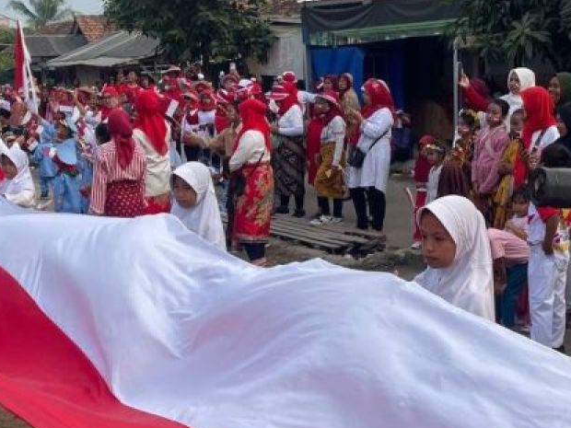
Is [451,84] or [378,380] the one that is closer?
[378,380]

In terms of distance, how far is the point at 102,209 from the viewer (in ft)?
28.0

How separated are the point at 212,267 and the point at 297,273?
0.76 m

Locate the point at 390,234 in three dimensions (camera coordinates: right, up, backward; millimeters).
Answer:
(1223, -237, -12427)

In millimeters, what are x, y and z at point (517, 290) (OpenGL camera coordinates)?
(1504, -496, -6871)

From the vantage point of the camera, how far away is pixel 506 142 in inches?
355

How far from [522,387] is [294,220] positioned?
33.2ft

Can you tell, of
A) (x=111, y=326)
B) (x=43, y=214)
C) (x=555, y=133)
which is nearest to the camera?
(x=111, y=326)

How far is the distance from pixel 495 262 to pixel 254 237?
163 inches

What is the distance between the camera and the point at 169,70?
18.6 m

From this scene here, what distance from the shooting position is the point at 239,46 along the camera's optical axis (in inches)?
880

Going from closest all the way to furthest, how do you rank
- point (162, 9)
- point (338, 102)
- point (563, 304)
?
point (563, 304) < point (338, 102) < point (162, 9)

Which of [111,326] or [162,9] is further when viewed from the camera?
[162,9]

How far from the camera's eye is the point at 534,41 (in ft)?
39.2

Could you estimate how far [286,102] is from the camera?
14070 mm

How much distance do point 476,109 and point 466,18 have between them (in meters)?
2.16

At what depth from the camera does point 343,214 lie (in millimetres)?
14014

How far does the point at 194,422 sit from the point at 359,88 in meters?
14.8

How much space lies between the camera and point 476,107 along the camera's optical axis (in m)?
11.2

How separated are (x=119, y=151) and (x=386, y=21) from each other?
316 inches

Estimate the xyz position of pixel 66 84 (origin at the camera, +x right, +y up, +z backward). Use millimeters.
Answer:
(-7467, 4438, -36690)

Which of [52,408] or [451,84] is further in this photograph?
[451,84]

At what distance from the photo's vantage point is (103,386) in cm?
424
